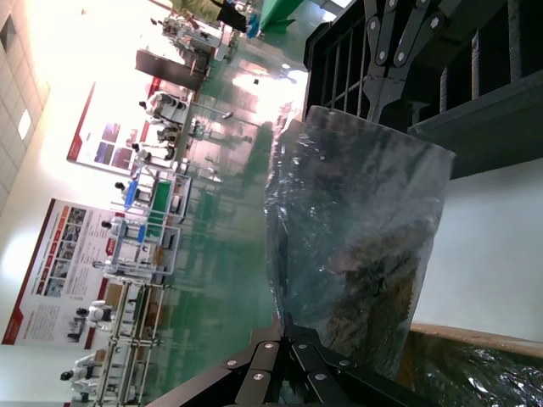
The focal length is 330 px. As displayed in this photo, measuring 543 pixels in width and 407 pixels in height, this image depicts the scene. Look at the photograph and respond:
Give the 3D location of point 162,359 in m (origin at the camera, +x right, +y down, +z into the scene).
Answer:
(-1.730, 2.560, 5.355)

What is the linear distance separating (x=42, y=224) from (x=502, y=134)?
23.827 feet

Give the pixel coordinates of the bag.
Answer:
(356, 255)

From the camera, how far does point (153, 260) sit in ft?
20.428

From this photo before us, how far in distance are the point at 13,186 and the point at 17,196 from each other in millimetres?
200

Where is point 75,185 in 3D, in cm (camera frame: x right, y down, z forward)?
(-375.5, -32.4, 638.9)

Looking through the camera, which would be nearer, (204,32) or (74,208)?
(204,32)

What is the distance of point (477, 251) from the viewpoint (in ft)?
1.421

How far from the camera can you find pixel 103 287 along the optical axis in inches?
246.79

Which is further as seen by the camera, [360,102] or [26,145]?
[26,145]

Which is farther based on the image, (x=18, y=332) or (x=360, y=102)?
(x=18, y=332)

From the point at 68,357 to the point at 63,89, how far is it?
5061 millimetres

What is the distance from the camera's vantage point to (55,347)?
5.832 m

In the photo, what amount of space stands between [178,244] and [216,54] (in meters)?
3.546

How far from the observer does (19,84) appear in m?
5.377

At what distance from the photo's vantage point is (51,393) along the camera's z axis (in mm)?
5644

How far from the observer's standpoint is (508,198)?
41.4cm

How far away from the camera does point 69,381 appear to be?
5696 mm
